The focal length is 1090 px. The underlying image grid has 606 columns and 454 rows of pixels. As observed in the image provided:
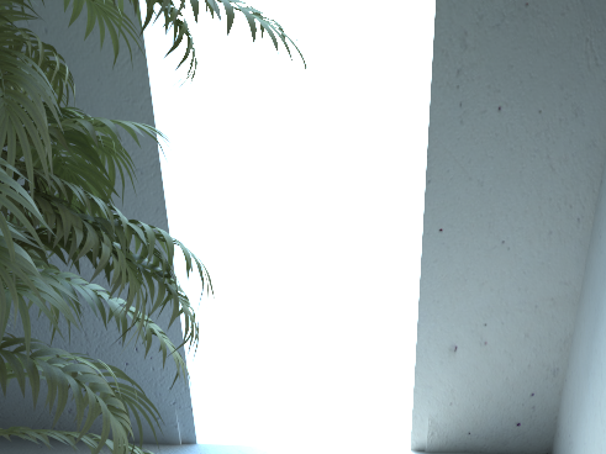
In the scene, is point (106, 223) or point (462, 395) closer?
point (106, 223)

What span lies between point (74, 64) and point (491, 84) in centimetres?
98

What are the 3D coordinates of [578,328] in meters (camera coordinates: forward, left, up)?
(2.97, -0.75, -0.28)

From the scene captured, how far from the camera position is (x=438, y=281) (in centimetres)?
296

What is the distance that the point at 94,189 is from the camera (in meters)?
1.88

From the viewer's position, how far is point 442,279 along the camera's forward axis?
2955 mm

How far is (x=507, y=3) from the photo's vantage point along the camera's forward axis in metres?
2.38

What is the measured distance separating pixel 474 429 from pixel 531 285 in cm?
63

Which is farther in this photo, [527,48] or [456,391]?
[456,391]

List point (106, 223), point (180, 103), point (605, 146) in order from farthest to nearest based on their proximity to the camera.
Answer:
point (180, 103)
point (605, 146)
point (106, 223)

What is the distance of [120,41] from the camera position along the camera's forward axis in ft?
8.34

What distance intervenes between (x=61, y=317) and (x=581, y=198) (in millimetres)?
1486

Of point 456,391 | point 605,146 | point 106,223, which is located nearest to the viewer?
point 106,223

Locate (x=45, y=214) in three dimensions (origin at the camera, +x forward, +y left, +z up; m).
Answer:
(1.55, 0.35, 0.02)

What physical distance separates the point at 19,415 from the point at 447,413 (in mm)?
1304

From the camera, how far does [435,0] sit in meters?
2.42

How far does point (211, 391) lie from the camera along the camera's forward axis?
12.3 ft

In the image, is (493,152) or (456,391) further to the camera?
(456,391)

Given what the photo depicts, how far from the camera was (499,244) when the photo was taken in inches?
112

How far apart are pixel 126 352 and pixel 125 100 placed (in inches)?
35.2

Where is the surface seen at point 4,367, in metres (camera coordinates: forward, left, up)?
(1.48, 0.39, -0.18)

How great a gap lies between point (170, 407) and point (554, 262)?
4.15 ft

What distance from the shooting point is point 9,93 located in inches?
52.3
